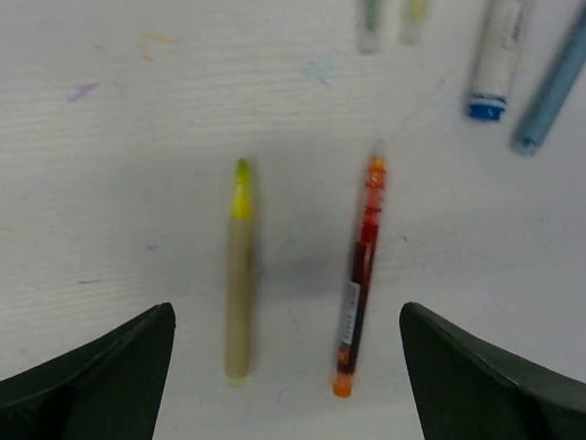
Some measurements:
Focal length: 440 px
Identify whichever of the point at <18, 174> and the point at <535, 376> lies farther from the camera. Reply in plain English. From the camera's viewpoint, the farther of the point at <18, 174> and the point at <535, 376> is the point at <18, 174>.
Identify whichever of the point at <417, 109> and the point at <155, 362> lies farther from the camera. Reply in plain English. From the camera's viewpoint, the farther of the point at <417, 109> and the point at <155, 362> is the point at <417, 109>.
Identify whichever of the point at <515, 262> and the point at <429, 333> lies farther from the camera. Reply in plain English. From the camera's viewpoint, the farther of the point at <515, 262> and the point at <429, 333> is the point at <515, 262>.
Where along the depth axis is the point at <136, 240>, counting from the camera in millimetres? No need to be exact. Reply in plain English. The point at <136, 240> is at a depth of 200 millimetres.
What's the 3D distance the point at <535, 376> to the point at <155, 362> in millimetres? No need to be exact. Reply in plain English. The point at <535, 376> and the point at <155, 362> are 100 millimetres apart.
